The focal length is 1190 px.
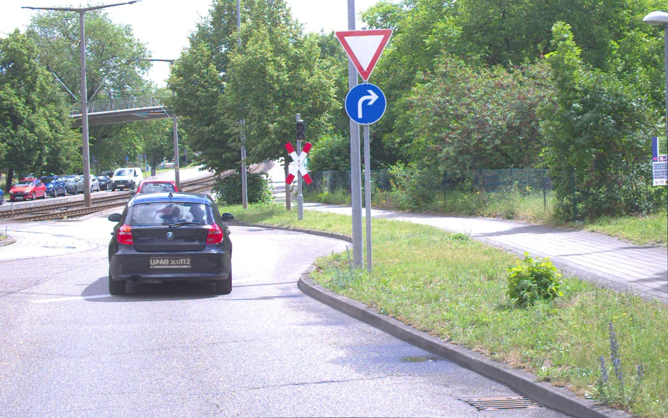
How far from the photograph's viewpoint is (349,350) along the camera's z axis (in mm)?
11452

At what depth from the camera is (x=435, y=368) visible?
10.2 meters

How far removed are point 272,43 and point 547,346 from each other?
96.3 ft

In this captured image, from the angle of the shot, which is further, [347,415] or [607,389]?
[347,415]

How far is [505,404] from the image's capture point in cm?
858

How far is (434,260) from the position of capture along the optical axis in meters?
19.5

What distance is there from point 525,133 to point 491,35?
366 inches

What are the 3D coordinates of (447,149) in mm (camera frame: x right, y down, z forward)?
(3568, -1684, 36632)

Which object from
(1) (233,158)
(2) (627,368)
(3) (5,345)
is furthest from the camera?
(1) (233,158)

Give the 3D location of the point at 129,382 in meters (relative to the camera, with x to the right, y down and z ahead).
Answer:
(-1.63, 1.43, 9.63)

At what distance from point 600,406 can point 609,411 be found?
12 cm

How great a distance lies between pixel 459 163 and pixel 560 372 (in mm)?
25712

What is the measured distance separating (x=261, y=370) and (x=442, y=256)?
10329 millimetres

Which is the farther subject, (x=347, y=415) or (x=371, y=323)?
(x=371, y=323)

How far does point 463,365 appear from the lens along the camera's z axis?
400 inches

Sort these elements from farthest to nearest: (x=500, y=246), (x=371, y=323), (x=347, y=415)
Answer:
1. (x=500, y=246)
2. (x=371, y=323)
3. (x=347, y=415)

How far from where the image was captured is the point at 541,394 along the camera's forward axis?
859cm

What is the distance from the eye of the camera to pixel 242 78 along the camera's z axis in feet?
128

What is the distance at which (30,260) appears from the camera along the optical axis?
23.2 metres

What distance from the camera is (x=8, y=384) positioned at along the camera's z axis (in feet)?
31.5

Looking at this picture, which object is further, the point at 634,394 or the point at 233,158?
the point at 233,158

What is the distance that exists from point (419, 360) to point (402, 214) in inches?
1008

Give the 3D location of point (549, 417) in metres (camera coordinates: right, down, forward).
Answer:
(1.47, 1.43, 8.08)
